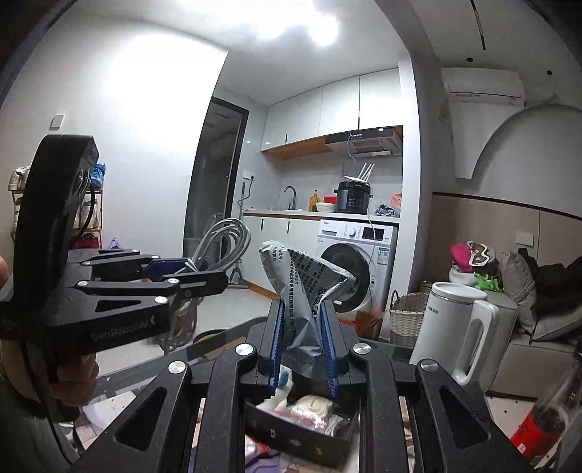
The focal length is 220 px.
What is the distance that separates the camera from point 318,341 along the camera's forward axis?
11.0 cm

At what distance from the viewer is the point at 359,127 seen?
1.690m

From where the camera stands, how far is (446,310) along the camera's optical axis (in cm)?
33.9

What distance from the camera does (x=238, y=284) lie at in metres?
2.480

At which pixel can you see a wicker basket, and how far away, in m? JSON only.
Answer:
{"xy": [407, 317], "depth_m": 1.014}

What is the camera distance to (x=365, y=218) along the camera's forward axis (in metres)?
1.539

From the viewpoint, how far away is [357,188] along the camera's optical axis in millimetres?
1631

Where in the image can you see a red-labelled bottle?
(538, 426)

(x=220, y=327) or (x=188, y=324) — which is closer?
(x=188, y=324)

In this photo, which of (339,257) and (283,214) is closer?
(339,257)

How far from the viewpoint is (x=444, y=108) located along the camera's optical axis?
1.437 m

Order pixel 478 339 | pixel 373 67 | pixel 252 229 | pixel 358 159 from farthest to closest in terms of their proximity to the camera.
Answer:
pixel 252 229
pixel 358 159
pixel 373 67
pixel 478 339

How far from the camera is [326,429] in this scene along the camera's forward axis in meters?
0.213

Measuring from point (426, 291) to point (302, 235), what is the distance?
1.112 meters

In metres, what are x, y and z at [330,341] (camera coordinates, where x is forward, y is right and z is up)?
(0.086, 0.012, -0.036)

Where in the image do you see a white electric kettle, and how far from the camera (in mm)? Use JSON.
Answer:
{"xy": [454, 324], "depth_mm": 325}

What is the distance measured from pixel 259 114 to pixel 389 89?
5.499ft

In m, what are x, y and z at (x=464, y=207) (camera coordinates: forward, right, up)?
(1.452, 1.343, 0.362)

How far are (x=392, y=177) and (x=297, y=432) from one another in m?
2.121

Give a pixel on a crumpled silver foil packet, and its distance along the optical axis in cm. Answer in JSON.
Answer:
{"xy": [305, 280], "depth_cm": 13.3}

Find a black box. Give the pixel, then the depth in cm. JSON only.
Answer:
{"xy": [291, 437], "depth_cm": 19.8}

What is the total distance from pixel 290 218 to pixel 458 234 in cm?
150.7
